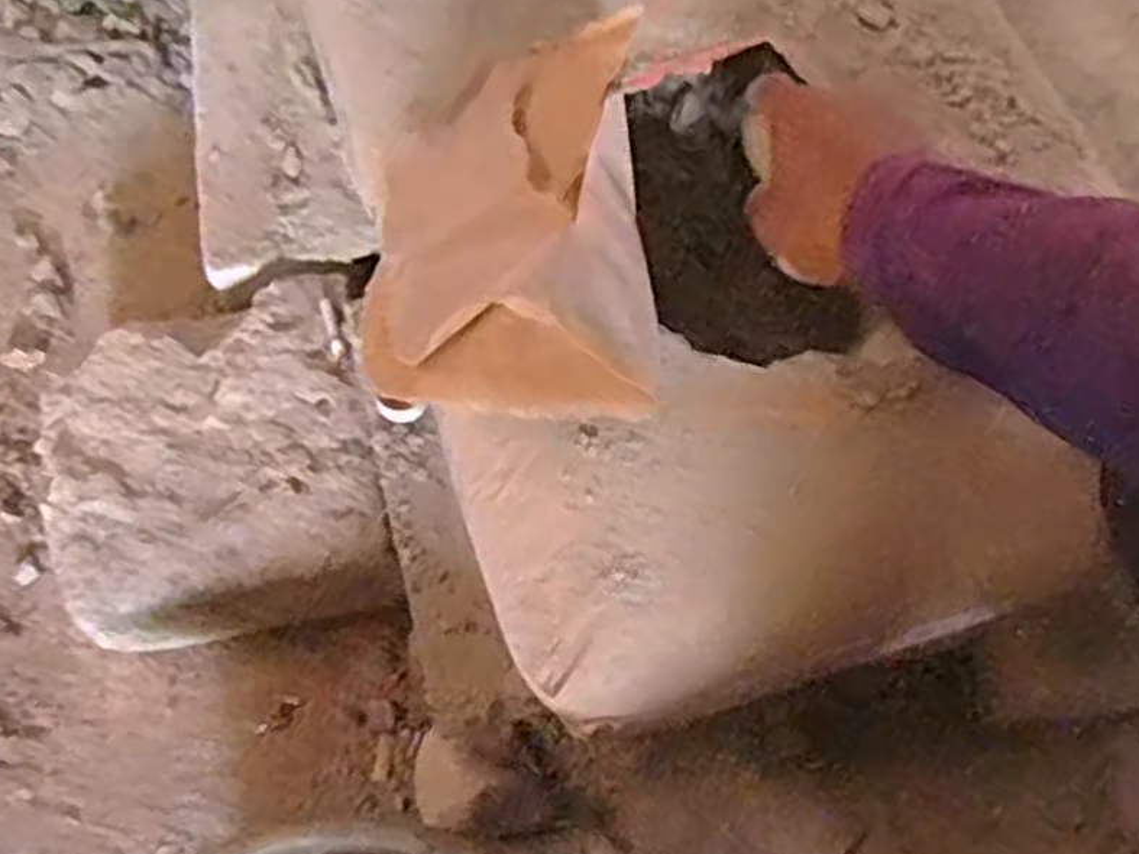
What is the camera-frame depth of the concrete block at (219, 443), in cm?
67.5
